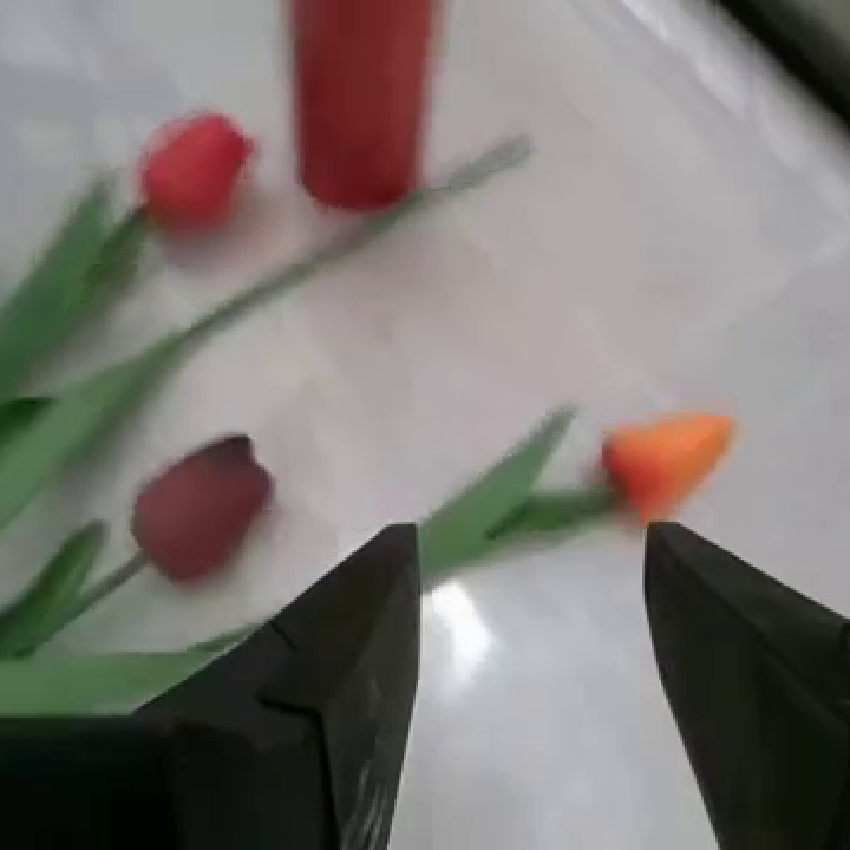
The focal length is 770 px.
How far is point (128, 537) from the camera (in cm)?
25.5
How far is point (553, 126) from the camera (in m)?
0.360
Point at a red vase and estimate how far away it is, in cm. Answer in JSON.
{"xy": [360, 36], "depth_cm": 23.9}
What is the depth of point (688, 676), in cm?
9.2
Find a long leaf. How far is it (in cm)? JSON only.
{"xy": [22, 331], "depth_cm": 26.3}
